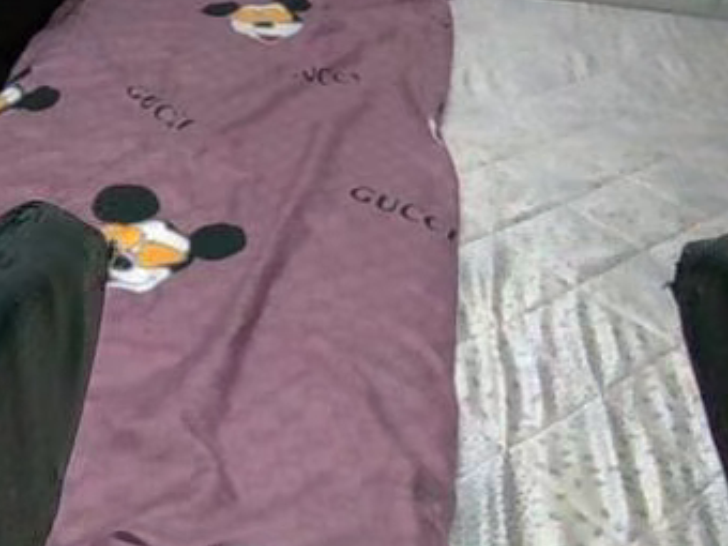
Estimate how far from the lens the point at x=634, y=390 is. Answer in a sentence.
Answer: Looking through the camera, the point at x=634, y=390 is about 0.663 m away.
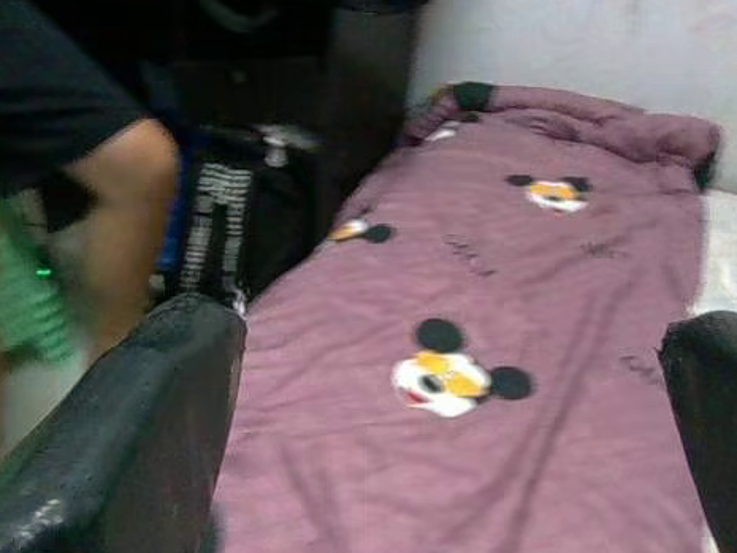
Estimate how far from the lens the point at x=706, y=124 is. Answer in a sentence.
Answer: Looking through the camera, the point at x=706, y=124 is about 1.080 m away.
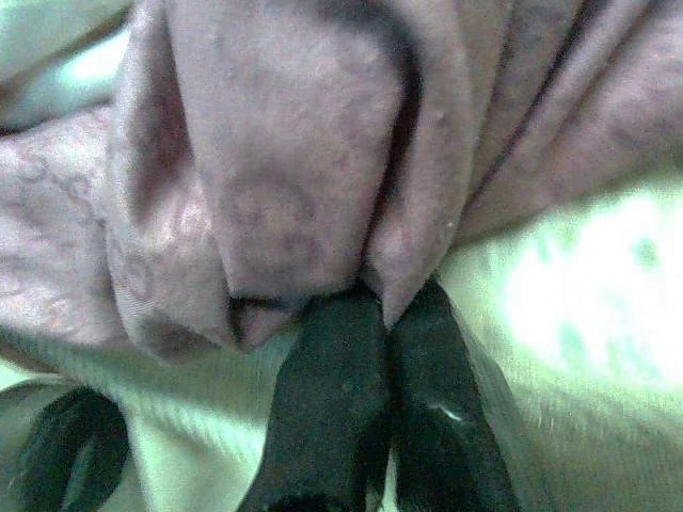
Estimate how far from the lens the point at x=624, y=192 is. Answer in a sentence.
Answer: Looking through the camera, the point at x=624, y=192 is about 0.084 m away.
